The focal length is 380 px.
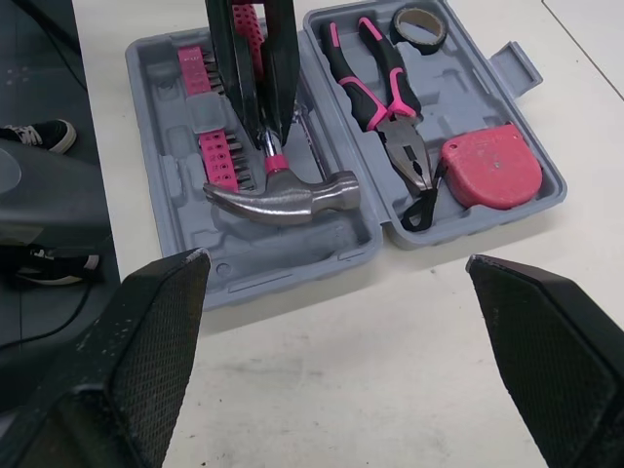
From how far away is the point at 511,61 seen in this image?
26.2 cm

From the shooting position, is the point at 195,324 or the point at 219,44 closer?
the point at 195,324

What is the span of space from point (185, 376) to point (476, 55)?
29.2 cm

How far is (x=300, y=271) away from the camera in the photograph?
0.206m

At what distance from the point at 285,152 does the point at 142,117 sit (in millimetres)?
96

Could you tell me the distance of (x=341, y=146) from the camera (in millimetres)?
237

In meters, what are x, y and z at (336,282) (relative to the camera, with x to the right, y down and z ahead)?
(0.013, 0.026, 0.222)

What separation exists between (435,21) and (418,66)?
0.051 metres

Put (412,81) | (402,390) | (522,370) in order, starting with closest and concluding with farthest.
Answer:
1. (522,370)
2. (402,390)
3. (412,81)

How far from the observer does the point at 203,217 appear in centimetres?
22.1

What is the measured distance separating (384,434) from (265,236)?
0.399 ft

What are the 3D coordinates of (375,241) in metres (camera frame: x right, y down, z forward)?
(0.034, 0.003, 0.213)

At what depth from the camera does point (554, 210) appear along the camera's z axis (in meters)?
0.249

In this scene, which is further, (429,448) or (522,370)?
(429,448)

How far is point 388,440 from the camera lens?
19.2 cm

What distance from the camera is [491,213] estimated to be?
0.754 ft

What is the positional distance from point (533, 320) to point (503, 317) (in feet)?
0.039

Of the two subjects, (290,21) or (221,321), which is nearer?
(290,21)

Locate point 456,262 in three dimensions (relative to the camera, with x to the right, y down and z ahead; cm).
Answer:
(8.6, 1.6, 23.0)

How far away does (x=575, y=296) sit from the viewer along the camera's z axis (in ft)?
0.229

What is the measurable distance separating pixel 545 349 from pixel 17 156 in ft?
1.352

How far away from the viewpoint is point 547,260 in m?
0.234

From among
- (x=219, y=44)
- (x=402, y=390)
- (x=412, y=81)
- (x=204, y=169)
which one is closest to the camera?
(x=219, y=44)
